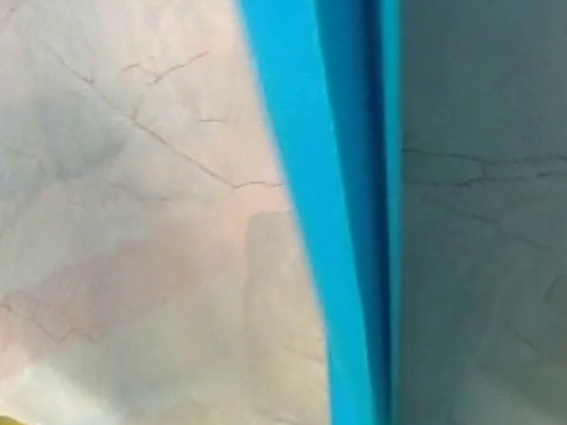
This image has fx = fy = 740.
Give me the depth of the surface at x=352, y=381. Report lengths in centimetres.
The surface at x=352, y=381 sits about 12.7 cm away.
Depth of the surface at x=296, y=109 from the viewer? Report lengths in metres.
Its depth is about 0.116 m.
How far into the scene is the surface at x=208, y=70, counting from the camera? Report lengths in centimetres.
Looks like 12.9 cm.
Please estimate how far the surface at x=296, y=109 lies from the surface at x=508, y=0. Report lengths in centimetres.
Straight line: 4.1 cm.
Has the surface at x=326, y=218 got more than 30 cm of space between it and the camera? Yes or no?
no
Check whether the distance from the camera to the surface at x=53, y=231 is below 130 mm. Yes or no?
no
